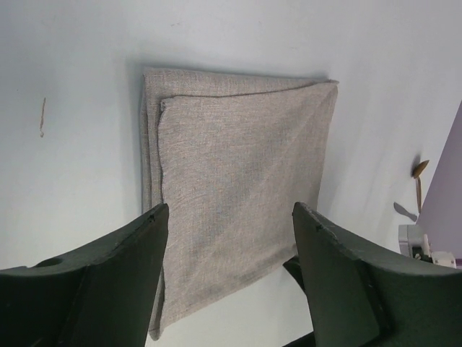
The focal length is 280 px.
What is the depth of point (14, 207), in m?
0.181
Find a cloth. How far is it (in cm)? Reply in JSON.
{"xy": [229, 210], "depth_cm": 29.9}
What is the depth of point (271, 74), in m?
0.288
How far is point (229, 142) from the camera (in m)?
0.271
